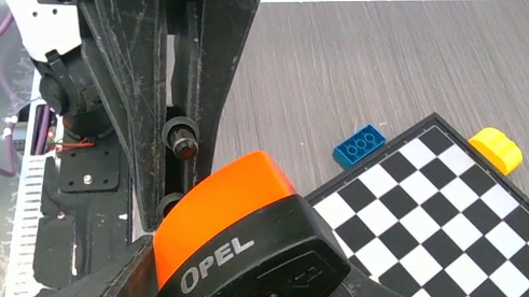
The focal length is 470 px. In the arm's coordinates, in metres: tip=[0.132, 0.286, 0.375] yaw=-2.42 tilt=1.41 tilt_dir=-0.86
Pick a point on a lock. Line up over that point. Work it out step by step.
Lock: at (247, 246)
Going straight down, the gripper lands at: (232, 244)
Error right in the picture ≈ 0.001 m
Error up in the picture ≈ -0.020 m
Picture right, in the arm's axes = (cos(yaw), sin(yaw)) = (cos(-2.42), sin(-2.42)) = (-0.751, -0.661)
Picture up, in the arm's axes = (-sin(yaw), cos(yaw)) = (0.661, -0.751)
Move = error right × picture right + error up × picture up = 0.001 × (-0.751, -0.661) + (-0.020) × (0.661, -0.751) = (-0.014, 0.014) m
Goal = tip + move = (0.132, 0.286) + (-0.014, 0.014) = (0.118, 0.300) m
Distance to move = √((-0.014)² + 0.014²) = 0.01980 m
Lined up before the move (within 0.02 m)? 0.01980 < 0.02, so yes
